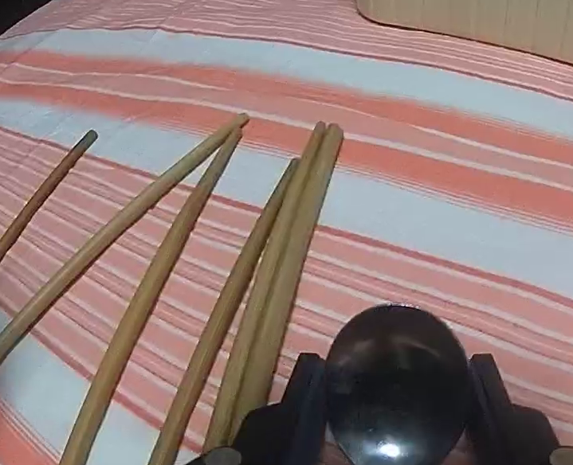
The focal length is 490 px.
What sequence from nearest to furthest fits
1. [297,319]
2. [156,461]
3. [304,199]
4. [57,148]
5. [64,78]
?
[156,461], [297,319], [304,199], [57,148], [64,78]

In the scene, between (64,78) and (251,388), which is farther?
(64,78)

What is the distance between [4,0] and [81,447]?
146.2 centimetres

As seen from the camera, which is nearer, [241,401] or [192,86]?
[241,401]

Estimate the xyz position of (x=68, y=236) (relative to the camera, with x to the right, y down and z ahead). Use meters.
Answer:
(-0.092, 0.001, 0.191)

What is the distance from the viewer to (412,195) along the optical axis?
16.3 cm

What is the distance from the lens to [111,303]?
0.534 ft

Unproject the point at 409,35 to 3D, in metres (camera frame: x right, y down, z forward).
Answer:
(0.061, -0.105, 0.238)

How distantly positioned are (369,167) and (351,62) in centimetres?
7.8

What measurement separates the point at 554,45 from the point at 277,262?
17.0cm

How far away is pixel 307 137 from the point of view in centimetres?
19.6

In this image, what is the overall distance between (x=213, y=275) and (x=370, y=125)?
88 mm

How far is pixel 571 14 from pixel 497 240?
0.13 meters

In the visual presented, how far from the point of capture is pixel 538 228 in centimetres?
14.3

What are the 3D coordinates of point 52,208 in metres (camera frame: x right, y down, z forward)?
(-0.108, -0.011, 0.206)

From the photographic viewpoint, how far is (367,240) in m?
0.15

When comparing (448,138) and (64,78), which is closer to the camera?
(448,138)

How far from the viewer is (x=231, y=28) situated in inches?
11.07

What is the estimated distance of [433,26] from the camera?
23.5 cm

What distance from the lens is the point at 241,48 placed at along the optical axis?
0.853ft

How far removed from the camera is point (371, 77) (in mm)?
217

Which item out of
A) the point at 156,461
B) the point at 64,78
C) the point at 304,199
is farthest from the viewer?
the point at 64,78
